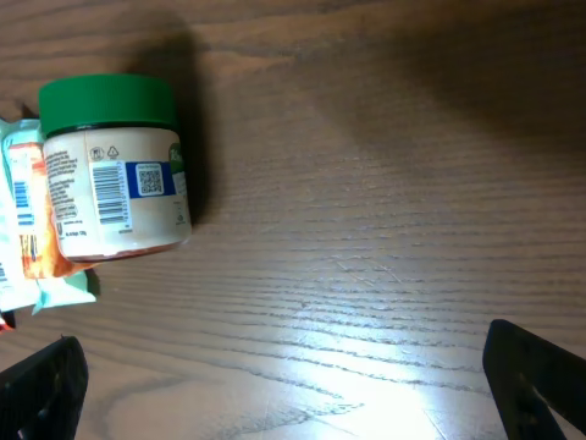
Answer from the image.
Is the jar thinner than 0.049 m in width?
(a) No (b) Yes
(a)
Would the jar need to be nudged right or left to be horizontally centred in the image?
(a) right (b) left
(a)
